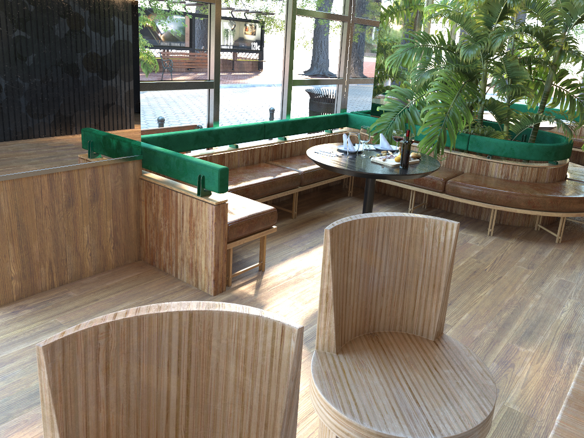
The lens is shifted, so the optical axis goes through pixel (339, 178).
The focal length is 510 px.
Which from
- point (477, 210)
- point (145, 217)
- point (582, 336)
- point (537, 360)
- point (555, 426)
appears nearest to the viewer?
point (555, 426)

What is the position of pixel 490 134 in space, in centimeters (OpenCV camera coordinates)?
(161, -47, 543)

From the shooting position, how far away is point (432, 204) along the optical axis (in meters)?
5.45

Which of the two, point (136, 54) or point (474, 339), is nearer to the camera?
point (474, 339)

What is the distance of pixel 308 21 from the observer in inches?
208

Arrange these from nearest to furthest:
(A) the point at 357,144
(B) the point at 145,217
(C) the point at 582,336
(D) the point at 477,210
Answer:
(C) the point at 582,336 < (B) the point at 145,217 < (A) the point at 357,144 < (D) the point at 477,210

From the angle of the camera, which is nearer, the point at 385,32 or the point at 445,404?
the point at 445,404

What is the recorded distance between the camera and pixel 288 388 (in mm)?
976

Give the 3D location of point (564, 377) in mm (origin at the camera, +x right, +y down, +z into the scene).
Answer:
(1209, 1072, 2723)

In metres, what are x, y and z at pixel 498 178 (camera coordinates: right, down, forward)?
(1.56, 0.00, 4.99)

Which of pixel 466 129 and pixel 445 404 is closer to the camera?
pixel 445 404

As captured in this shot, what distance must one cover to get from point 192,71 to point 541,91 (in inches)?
154

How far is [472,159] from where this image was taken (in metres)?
5.11

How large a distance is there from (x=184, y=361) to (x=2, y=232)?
247 centimetres

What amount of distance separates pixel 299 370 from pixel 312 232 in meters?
3.49

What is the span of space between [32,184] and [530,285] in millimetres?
3407

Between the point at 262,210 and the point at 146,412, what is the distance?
2.53 m

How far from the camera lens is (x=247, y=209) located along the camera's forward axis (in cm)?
350

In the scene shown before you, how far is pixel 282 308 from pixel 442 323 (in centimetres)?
167

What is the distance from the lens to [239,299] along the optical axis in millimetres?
3242

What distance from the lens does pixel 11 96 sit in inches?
109

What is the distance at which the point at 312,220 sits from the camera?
477 centimetres

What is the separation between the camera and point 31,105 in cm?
285
